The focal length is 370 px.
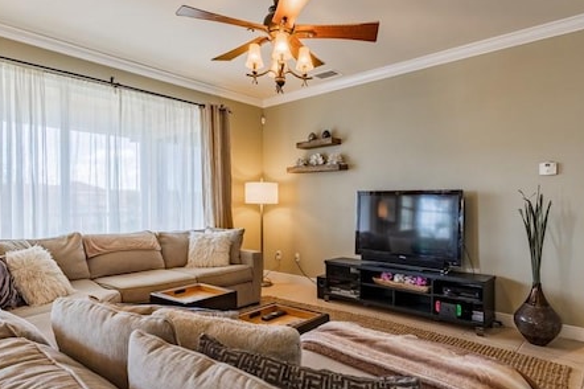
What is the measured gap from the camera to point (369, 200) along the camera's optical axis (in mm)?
4291

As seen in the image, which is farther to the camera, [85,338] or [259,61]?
[259,61]

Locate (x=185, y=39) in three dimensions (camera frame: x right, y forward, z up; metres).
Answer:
(-1.02, 3.66, 1.48)

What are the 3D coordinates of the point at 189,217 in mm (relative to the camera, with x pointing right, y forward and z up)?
(-1313, 4787, -310)

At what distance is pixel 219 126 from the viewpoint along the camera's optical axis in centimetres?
503

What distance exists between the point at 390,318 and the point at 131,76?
3916 mm

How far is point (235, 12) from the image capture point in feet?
10.3

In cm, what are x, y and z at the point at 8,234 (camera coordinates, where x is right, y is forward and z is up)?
(-257, 340, -37)

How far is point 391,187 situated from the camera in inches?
169

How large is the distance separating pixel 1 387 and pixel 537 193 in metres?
3.85

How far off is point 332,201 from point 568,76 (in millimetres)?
2749

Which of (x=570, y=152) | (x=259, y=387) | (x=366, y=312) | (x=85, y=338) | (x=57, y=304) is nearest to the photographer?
(x=259, y=387)

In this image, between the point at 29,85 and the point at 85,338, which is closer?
the point at 85,338

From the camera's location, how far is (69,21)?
11.0 feet

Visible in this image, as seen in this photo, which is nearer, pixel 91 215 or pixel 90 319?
pixel 90 319

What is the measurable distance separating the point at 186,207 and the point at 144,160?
769 millimetres

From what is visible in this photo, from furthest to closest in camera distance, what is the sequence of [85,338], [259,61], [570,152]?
[570,152] > [259,61] > [85,338]

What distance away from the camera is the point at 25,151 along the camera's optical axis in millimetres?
3533

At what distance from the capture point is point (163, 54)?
161 inches

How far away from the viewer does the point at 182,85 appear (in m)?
4.79

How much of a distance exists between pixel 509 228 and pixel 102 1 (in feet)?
13.2

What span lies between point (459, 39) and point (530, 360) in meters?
2.86

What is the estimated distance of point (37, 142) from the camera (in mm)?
3603
